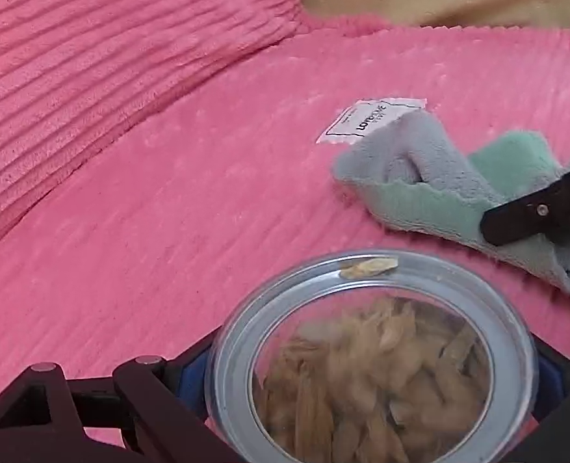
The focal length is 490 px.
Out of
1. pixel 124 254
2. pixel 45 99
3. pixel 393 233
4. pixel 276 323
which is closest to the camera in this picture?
pixel 276 323

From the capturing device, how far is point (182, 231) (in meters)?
0.310

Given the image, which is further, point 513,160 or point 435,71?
point 435,71

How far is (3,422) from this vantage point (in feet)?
0.250

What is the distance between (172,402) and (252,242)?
20.4cm

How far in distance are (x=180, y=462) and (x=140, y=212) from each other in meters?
0.292

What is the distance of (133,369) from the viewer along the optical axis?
9.6 centimetres

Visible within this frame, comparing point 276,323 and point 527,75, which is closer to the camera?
point 276,323

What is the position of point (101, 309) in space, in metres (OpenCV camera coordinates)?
(-0.109, 0.045, 0.266)

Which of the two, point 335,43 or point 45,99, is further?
point 335,43

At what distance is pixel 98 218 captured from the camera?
0.348 m

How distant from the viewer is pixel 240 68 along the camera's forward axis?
555mm

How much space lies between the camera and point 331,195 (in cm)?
30.6

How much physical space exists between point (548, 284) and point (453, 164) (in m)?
0.078

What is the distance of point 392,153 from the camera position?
25.7cm

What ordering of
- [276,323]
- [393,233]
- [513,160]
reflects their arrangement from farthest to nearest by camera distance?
[393,233], [513,160], [276,323]

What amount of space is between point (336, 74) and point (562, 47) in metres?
0.263

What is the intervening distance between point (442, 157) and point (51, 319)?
245 millimetres

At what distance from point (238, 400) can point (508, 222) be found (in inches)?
5.92

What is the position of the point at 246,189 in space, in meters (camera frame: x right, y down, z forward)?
(-0.027, -0.029, 0.333)

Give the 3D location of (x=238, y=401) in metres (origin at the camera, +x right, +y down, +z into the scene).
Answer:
(-0.012, 0.039, 0.106)

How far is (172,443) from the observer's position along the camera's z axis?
71 millimetres

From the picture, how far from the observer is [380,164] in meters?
0.263
